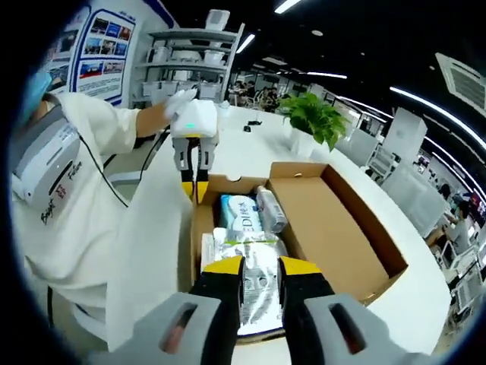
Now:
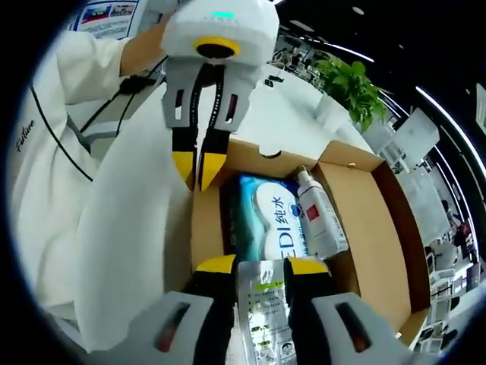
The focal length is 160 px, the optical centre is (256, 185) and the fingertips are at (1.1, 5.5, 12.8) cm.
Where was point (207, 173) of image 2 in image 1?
[200, 192]
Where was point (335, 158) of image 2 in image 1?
[281, 173]
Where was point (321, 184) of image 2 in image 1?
[271, 191]
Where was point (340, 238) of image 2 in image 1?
[278, 215]
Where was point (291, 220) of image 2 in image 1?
[251, 213]
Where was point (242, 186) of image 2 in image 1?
[222, 200]
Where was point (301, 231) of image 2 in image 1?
[259, 218]
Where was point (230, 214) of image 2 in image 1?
[218, 217]
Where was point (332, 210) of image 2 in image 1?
[275, 202]
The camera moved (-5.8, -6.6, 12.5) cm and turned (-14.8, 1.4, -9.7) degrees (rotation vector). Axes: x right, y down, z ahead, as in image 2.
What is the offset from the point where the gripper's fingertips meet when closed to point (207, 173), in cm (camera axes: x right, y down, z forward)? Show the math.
Match in image 1: (200, 192)
Lens distortion: small
Without the rotation = (200, 192) rotated by (14.8, -1.4, 9.7) degrees = (197, 140)
Disparity in y = 140 − 173 = -33 px
Pixels from centre = 140 − 185 = -45 px
Depth = (focal length × move down − pixels from centre × move ahead) ÷ disparity = (160 × (-6.6) − (-45) × 12.5) ÷ (-33) = (-1056 − (-562.5)) ÷ (-33) = -493.5 ÷ (-33) = 15.0 cm
Right of the camera = (x − centre x) × depth ÷ focal length = (207 − 256) × 15.0 ÷ 160 = -4.6 cm
Down from the camera = (y − centre y) × depth ÷ focal length = (173 − 185) × 15.0 ÷ 160 = -1.1 cm
From the fingertips = (right, down, depth) − fingertips = (-4.6, -1.1, 15.0) − (1.1, 5.5, 12.8) = (-5.7, -6.6, 2.2) cm
Between the fingers? no
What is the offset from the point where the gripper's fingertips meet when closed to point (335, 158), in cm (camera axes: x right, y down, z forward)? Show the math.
Match in image 1: (281, 173)
Lens distortion: too large to triangulate
Estimated depth ≈ 21.4 cm
Right of the camera ≈ 11.7 cm
Down from the camera ≈ -3.9 cm
From the fingertips = (right, down, depth) − fingertips = (11.7, -3.9, 21.4) − (1.1, 5.5, 12.8) = (10.6, -9.4, 8.6) cm
Between the fingers? no
